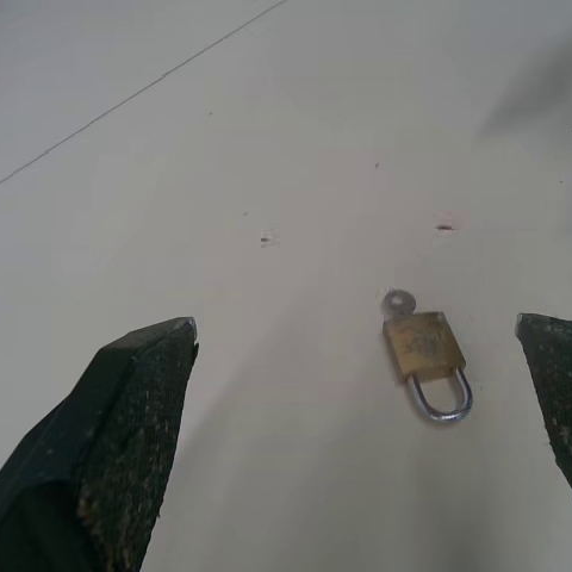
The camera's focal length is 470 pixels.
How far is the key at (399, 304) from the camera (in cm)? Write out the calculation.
Actual span ≈ 1.4 cm
Endpoints: (380, 304), (415, 304)
Span in the image = 415 − 380 = 35 px
Depth = focal length × actual span / span in the image = 470 × 1.4 / 35 = 18.8 cm
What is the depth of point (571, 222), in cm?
20.6
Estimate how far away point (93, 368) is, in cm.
7.1
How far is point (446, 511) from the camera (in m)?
0.127
